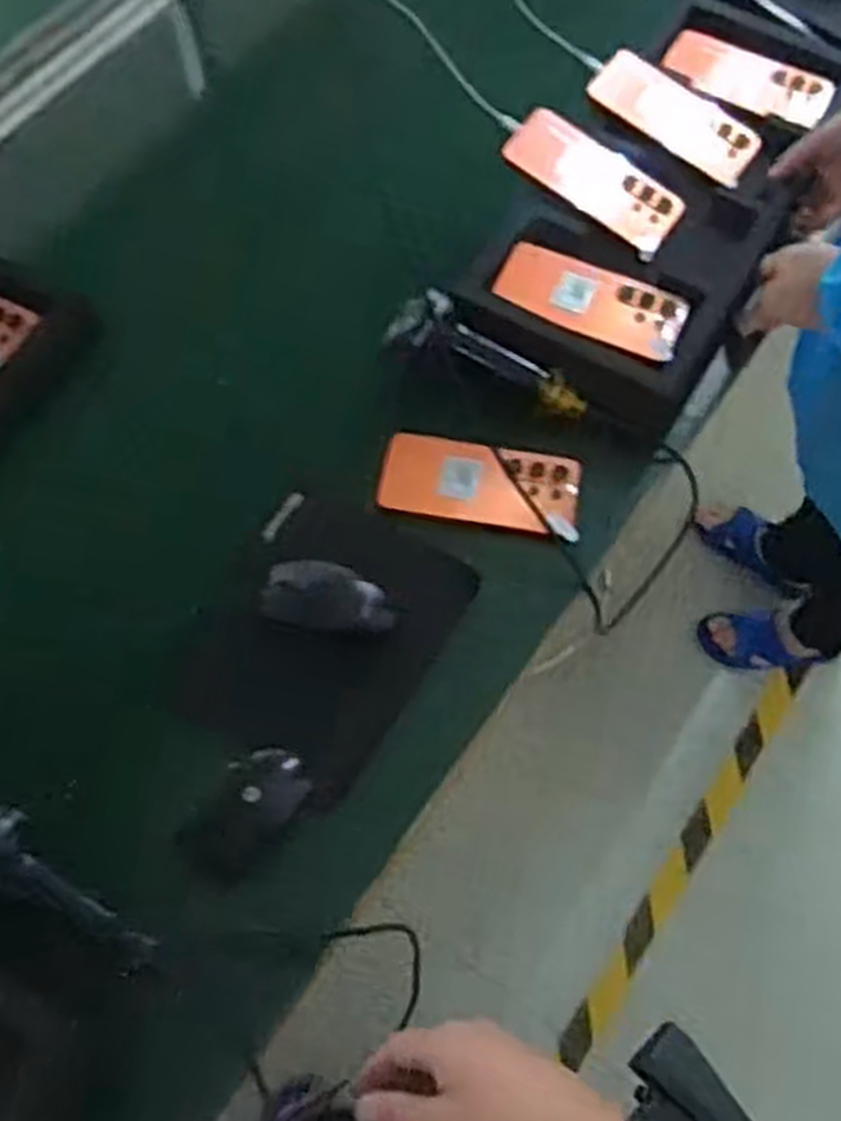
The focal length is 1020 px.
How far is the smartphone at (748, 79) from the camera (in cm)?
106.3
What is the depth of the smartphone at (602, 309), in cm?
93.1
